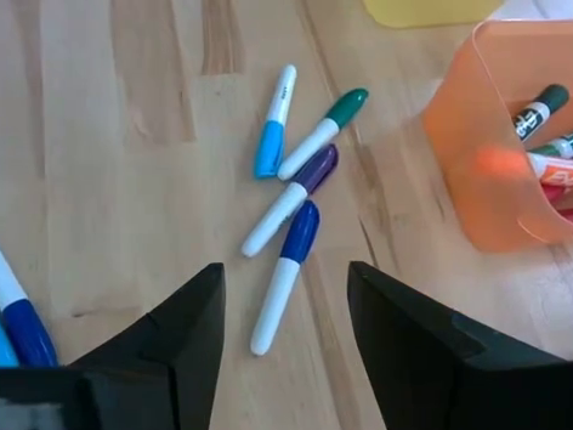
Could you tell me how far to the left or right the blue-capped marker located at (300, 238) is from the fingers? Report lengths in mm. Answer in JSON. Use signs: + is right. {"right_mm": 14}
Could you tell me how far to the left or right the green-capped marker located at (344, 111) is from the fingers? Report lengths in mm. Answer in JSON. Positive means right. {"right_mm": 46}
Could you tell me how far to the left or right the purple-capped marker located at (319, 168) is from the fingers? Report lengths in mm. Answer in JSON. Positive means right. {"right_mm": 28}
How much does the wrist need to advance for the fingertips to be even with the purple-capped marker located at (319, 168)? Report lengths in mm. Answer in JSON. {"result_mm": 135}
